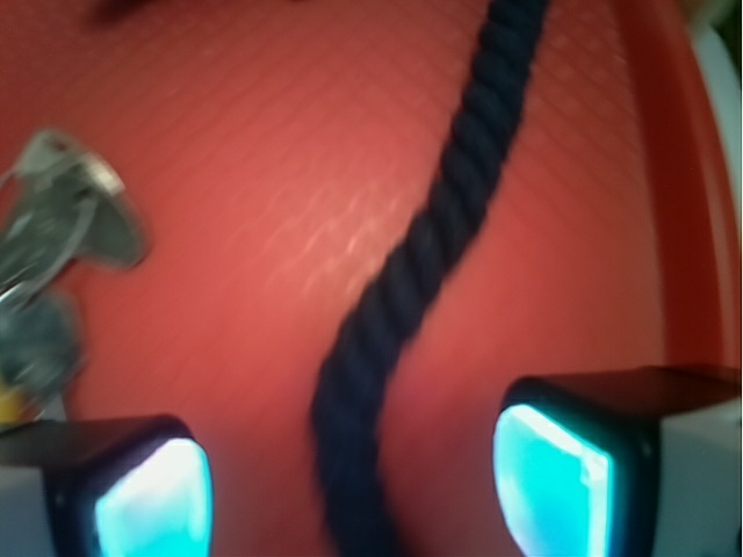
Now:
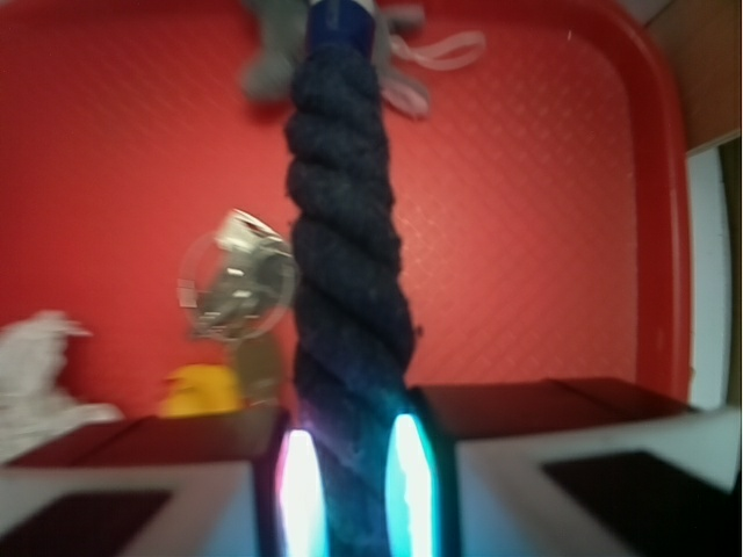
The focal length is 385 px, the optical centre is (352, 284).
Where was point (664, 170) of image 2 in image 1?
[666, 25]
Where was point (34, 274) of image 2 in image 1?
out of view
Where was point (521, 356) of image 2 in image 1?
[460, 331]
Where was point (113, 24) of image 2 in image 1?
out of view
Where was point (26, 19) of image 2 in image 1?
out of view
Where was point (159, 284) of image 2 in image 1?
out of view
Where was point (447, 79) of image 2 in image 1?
out of view
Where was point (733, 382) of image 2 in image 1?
out of view
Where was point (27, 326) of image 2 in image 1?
out of view
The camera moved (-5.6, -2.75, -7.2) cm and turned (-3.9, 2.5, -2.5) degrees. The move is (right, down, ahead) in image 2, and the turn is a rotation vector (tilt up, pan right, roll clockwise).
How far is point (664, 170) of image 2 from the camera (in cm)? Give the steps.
Match in image 1: (666, 25)
Lens distortion: too large to triangulate
Estimated depth ~ 17.4 cm
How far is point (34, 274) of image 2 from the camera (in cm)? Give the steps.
Match in image 1: out of view, so can't triangulate
Estimated depth ~ 17.5 cm
